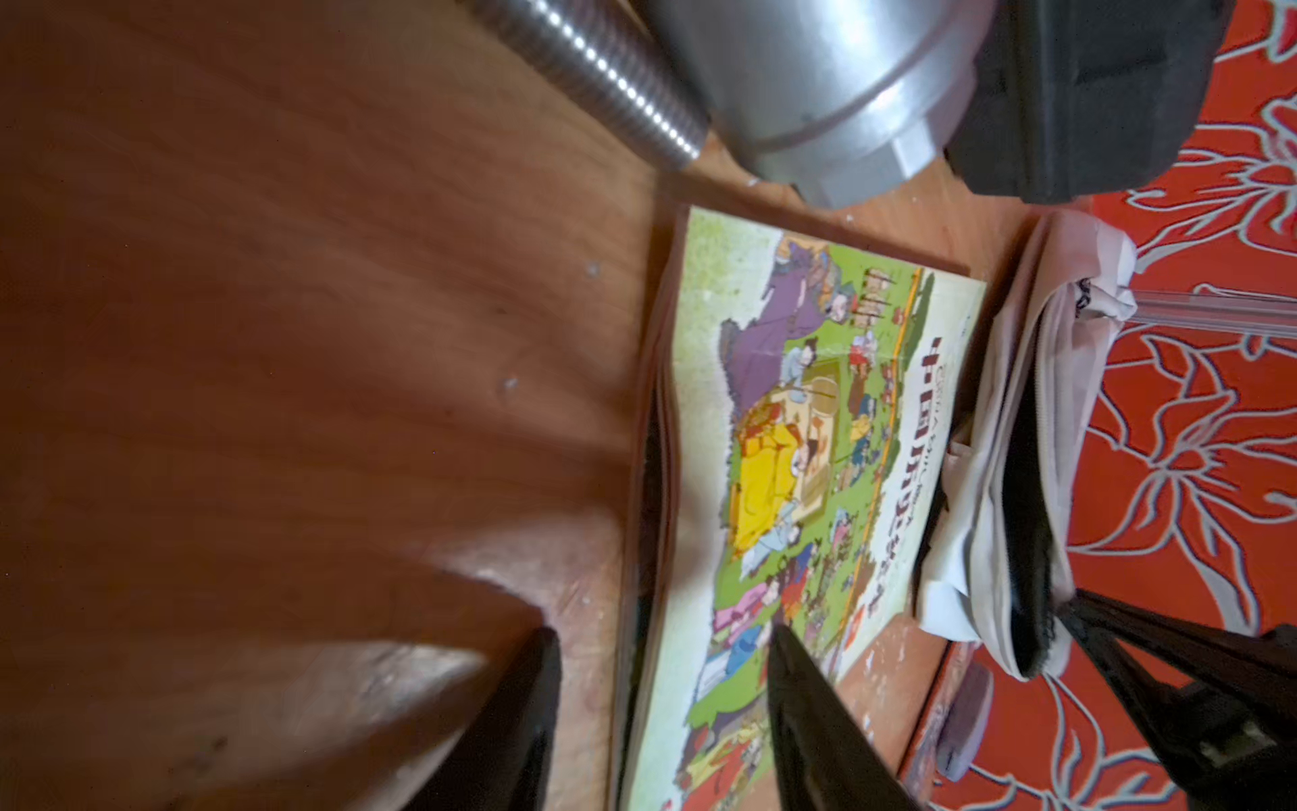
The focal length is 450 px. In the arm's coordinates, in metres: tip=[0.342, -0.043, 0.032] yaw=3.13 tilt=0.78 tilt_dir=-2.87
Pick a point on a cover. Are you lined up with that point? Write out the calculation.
Cover: at (807, 420)
Going straight down, the gripper lands at: (610, 609)
Offset right in the picture ≈ 0.068 m
Offset up in the picture ≈ 0.030 m
Picture right, in the arm's axes = (cos(yaw), sin(yaw)) = (cos(3.13), sin(3.13)) = (-1.000, 0.012)
Picture up, in the arm's axes = (-sin(yaw), cos(yaw)) = (-0.012, -1.000)
Move = offset right * picture right + offset up * picture up = 0.068 * (-1.000, 0.012) + 0.030 * (-0.012, -1.000) = (-0.068, -0.029) m
New position = tip + move = (0.342, -0.043) + (-0.068, -0.029) = (0.274, -0.072) m
Distance to move = sqrt((-0.068)^2 + (-0.029)^2) = 0.074 m
Lined up (within 0.02 m)? 0.074 >= 0.02, so no
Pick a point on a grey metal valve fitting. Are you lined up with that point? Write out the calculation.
Grey metal valve fitting: at (842, 90)
Going straight down, the gripper lands at: (610, 609)
Offset right in the picture ≈ 0.018 m
Offset up in the picture ≈ 0.096 m
Picture right, in the arm's axes = (cos(yaw), sin(yaw)) = (cos(3.13), sin(3.13)) = (-1.000, 0.012)
Picture up, in the arm's axes = (-sin(yaw), cos(yaw)) = (-0.012, -1.000)
Move = offset right * picture right + offset up * picture up = 0.018 * (-1.000, 0.012) + 0.096 * (-0.012, -1.000) = (-0.019, -0.096) m
New position = tip + move = (0.342, -0.043) + (-0.019, -0.096) = (0.323, -0.139) m
Distance to move = sqrt((-0.019)^2 + (-0.096)^2) = 0.098 m
Lined up (within 0.02 m)? 0.098 >= 0.02, so no
